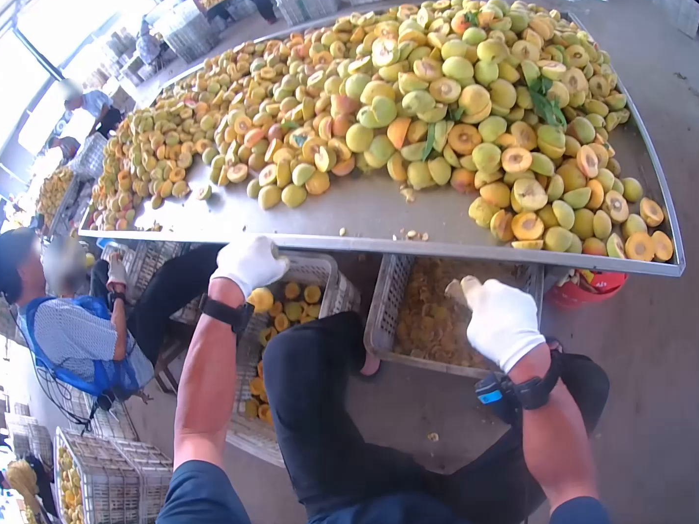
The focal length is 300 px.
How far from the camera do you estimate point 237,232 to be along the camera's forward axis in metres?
0.702

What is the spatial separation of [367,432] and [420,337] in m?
0.312

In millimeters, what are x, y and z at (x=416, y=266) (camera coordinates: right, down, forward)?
(194, 13, 868)

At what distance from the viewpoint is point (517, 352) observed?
276mm

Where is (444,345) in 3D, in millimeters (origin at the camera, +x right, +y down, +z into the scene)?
(237, 210, 712)

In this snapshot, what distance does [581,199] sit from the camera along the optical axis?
40.4 centimetres

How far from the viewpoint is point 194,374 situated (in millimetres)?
318

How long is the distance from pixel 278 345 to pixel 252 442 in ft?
1.363

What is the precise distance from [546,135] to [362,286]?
0.710 meters

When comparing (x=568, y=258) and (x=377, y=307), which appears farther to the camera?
(x=377, y=307)

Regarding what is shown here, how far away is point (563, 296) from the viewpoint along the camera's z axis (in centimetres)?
59.9

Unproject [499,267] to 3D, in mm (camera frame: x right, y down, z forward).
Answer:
(434, 16, 805)

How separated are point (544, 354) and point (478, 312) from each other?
3.76 inches

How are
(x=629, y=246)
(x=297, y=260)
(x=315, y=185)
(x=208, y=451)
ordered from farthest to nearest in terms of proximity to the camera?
(x=297, y=260) > (x=315, y=185) > (x=629, y=246) > (x=208, y=451)

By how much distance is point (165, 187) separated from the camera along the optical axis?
838 mm

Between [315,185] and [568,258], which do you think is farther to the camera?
[315,185]

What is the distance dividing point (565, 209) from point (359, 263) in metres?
0.668

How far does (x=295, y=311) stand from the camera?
3.086 feet

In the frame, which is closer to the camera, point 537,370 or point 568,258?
point 537,370

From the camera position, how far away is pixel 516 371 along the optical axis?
274 millimetres

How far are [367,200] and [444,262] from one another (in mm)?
365

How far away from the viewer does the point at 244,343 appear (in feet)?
2.945

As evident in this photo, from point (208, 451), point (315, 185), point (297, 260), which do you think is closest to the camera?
point (208, 451)
